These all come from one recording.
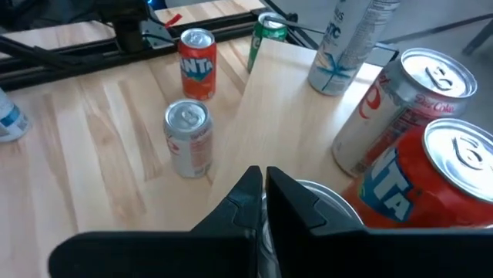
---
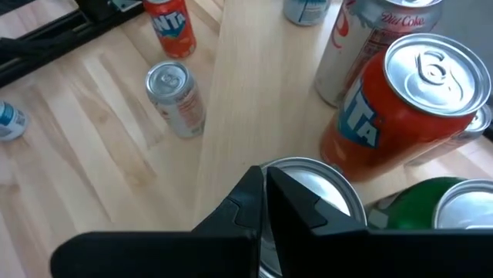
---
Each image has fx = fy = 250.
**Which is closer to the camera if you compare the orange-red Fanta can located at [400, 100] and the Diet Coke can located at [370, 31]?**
orange-red Fanta can

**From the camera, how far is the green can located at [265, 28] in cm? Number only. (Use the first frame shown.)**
45.8

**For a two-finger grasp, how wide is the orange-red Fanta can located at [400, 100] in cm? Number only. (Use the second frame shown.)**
6.4

